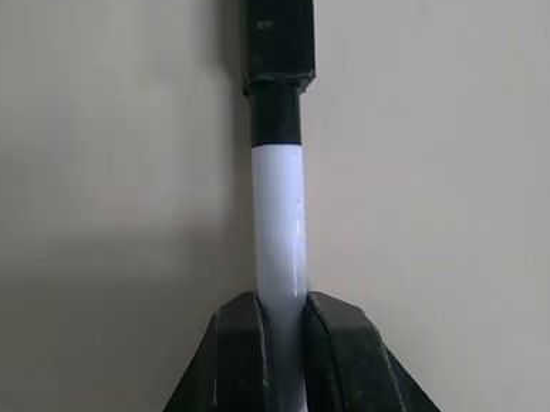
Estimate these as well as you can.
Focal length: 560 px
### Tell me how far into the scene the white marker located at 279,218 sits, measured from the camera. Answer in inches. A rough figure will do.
4 inches

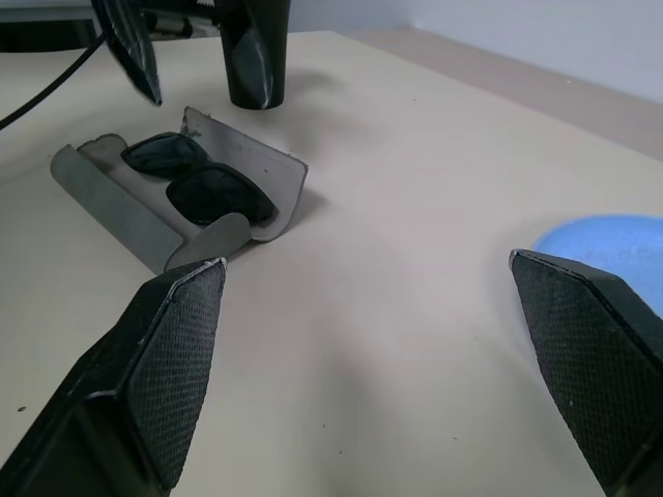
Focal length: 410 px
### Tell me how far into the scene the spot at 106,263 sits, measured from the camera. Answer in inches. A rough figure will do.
9 inches

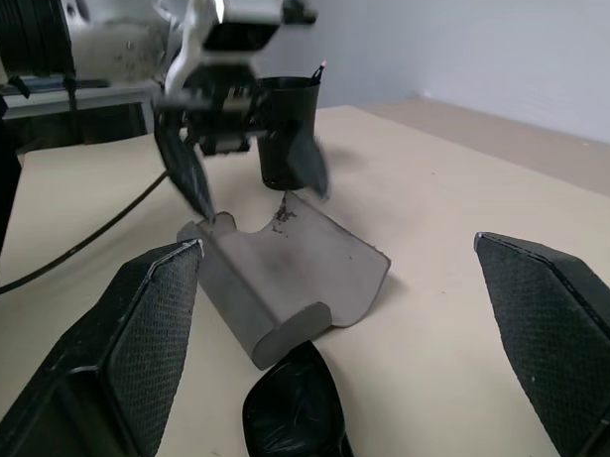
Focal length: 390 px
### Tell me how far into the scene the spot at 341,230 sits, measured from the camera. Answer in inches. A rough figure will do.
12 inches

